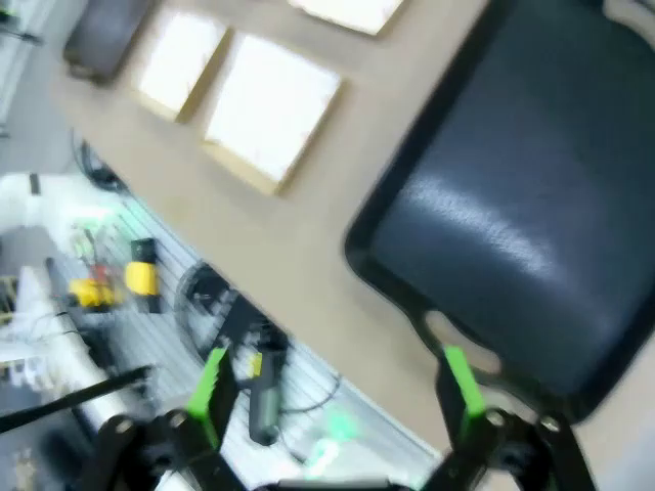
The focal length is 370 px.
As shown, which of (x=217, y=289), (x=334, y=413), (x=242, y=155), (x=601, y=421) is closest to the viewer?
(x=601, y=421)

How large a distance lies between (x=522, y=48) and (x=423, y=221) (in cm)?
20.1

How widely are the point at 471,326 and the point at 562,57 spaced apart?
27.7 cm

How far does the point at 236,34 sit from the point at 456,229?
0.358 meters

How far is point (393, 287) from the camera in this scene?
33.9cm

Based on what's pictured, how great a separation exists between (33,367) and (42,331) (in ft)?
0.663

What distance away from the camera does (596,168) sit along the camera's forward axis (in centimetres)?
26.9

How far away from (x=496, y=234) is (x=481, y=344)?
10.2 centimetres

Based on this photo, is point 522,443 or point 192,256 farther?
point 192,256

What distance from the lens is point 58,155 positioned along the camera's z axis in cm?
183.8

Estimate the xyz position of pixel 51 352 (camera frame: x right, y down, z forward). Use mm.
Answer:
(-750, 265, 782)

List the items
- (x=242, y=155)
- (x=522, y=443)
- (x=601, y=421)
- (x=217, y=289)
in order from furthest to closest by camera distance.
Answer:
1. (x=217, y=289)
2. (x=242, y=155)
3. (x=601, y=421)
4. (x=522, y=443)

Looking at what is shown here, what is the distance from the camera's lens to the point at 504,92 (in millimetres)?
296

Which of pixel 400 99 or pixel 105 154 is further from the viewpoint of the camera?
pixel 105 154

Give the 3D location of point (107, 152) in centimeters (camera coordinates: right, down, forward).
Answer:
(-35.9, -16.6, 51.6)

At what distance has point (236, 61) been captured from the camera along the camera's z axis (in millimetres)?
371

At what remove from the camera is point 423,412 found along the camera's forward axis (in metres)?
0.348

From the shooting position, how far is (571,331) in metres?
0.286

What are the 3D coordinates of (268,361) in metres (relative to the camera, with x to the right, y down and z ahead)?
(-0.092, 0.164, 0.547)

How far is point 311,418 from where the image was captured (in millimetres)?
554

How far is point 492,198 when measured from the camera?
1.014ft

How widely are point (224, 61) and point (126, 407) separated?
2.537ft
